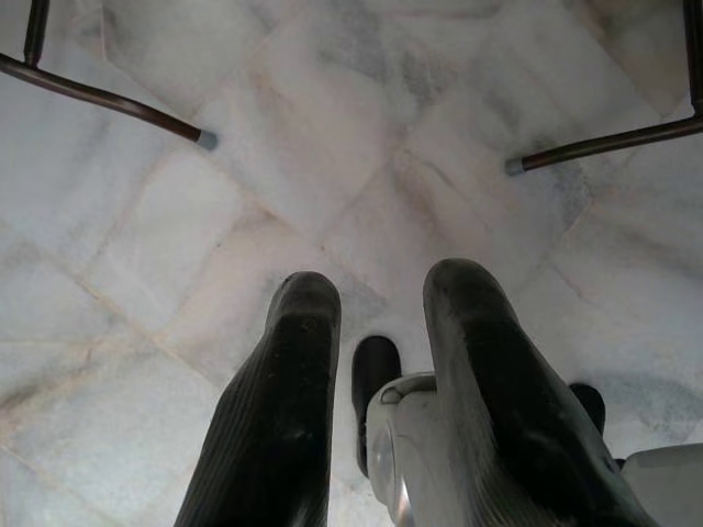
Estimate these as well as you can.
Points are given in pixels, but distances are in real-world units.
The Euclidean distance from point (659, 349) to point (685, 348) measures 4.1 centimeters.
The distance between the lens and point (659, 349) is 66.8 centimeters.
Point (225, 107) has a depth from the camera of 68.7 centimeters.
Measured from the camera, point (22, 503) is 62.3 centimeters away.
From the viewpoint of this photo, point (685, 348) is 67.0 centimeters away.
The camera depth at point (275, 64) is 69.8 centimeters.
